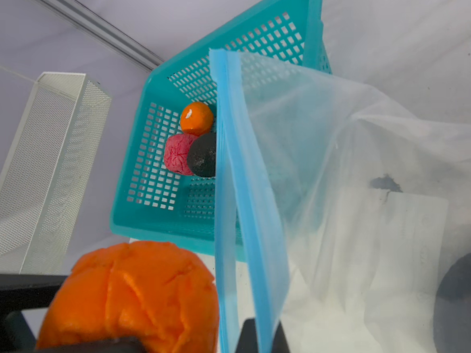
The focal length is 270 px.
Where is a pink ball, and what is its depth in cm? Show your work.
Location: (178, 153)
Endpoints: (177, 173), (183, 133)
Span in the image = √((183 − 177)² + (173 − 133)²) = 40 px
Real span ≈ 6.3 cm
Distance from the camera = focal length × real span / span in the image = 270 × 6.3 / 40 = 42.5 cm
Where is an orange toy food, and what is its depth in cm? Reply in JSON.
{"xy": [137, 302], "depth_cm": 7.9}
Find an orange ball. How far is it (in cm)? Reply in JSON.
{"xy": [196, 119], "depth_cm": 47.2}
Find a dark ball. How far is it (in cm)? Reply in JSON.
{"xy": [202, 155], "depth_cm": 40.5}
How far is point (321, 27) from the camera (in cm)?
24.0
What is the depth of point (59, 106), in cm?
51.8
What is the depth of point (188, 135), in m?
0.453
